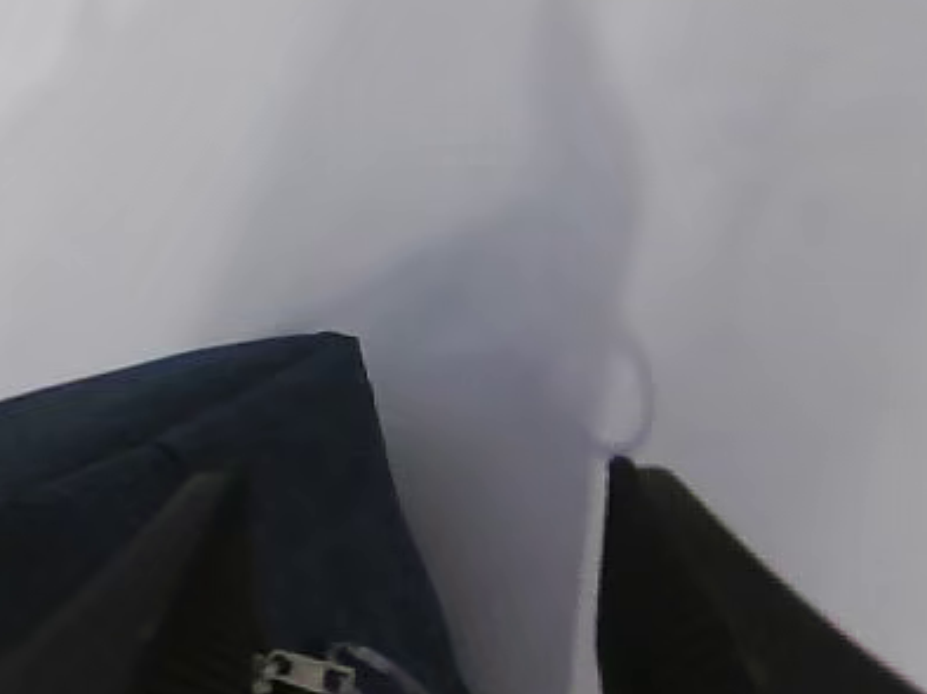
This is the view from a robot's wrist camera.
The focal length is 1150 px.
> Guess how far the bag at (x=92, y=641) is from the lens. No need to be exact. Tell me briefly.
Close to 3 inches.
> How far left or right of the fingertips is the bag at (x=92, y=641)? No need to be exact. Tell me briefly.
That's 1 inch to the left.
